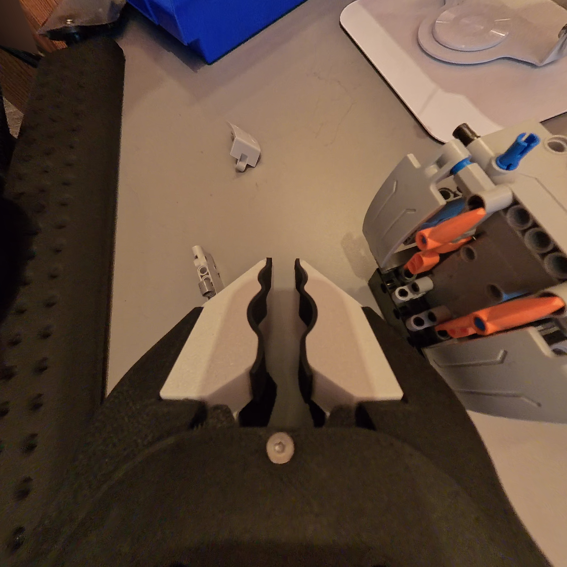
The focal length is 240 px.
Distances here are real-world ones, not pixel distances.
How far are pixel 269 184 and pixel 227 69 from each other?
0.543 feet

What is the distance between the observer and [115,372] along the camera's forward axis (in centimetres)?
16.6

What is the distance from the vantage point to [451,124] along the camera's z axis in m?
0.191

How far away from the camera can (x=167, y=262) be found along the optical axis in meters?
0.190

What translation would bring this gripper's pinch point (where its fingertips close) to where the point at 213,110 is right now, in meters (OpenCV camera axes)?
(-0.072, -0.160, 0.087)

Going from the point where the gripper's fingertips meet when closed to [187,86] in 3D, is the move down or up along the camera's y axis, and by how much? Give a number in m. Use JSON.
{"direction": "up", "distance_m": 0.197}

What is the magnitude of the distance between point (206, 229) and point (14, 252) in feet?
0.485

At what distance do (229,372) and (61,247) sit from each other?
0.648 ft

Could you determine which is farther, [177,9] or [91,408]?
[177,9]

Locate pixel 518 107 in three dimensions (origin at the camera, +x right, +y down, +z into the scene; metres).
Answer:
(0.184, -0.138, 0.187)

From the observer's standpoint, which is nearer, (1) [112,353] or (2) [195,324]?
(2) [195,324]

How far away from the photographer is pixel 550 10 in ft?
0.699

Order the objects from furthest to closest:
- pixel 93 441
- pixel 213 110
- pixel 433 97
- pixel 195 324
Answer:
pixel 213 110 > pixel 433 97 > pixel 195 324 > pixel 93 441

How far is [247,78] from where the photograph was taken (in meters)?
0.248

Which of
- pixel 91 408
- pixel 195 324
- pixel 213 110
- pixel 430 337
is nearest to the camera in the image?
pixel 195 324

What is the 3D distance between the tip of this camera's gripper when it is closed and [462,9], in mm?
296

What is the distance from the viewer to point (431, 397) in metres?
0.063

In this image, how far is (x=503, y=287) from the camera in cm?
8.1

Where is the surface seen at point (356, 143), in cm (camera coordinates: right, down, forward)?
(6.2, -11.9, 20.2)

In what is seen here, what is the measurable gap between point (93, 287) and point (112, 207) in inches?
3.10

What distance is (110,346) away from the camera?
6.82 inches

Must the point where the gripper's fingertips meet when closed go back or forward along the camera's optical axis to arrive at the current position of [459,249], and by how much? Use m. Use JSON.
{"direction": "back", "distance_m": 0.057}

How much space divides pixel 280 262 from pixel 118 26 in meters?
0.413

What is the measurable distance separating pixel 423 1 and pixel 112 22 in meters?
0.354

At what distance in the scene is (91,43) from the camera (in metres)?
0.273

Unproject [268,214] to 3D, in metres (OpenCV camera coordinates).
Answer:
(-0.012, -0.055, 0.191)

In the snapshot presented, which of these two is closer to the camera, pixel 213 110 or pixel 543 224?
pixel 543 224
